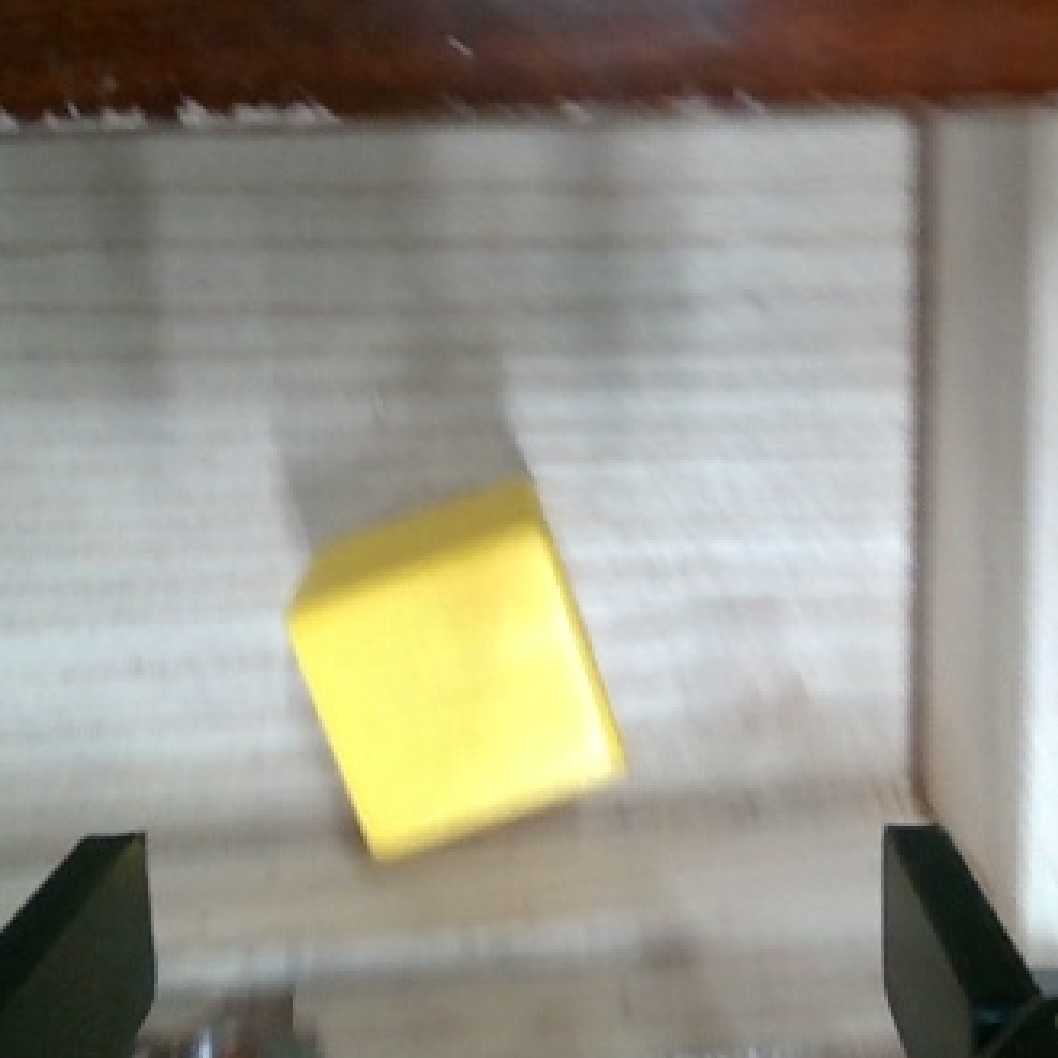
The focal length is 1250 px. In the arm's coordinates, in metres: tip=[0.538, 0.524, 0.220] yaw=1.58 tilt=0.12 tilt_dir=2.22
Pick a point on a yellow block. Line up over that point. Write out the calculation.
Yellow block: at (438, 635)
Where the gripper would land: (503, 690)
Offset right in the image ≈ -0.012 m
Offset up in the image ≈ 0.011 m
Image right, in the arm's axes = (cos(yaw), sin(yaw)) = (cos(1.58), sin(1.58)) = (-0.009, 1.000)
Image up, in the arm's axes = (-sin(yaw), cos(yaw)) = (-1.000, -0.009)
Move = offset right × image right + offset up × image up = -0.012 × (-0.009, 1.000) + 0.011 × (-1.000, -0.009) = (-0.011, -0.012) m
Target = tip + move = (0.538, 0.524) + (-0.011, -0.012) = (0.527, 0.512) m
Length of the move = √((-0.011)² + (-0.012)²) = 0.016 m
Lined up before moving (within 0.02 m)? 0.016 < 0.02, so yes
